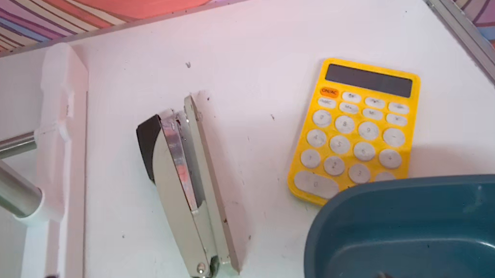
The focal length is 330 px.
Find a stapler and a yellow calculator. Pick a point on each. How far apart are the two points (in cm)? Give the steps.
Stapler: pixel (170, 135), depth ~ 30.0 cm
Yellow calculator: pixel (357, 131), depth ~ 28.3 cm
Difference in the image plane ~ 16.5 cm
Depth difference = 30.0 - 28.3 = 1.7 cm
Straight-line distance = sqrt(difference in the image plane**2 + depth difference**2) = sqrt(16.5**2 + 1.7**2) = 16.6 cm
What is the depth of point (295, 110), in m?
0.32
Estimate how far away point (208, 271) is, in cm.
22.9
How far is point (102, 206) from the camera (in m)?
0.30
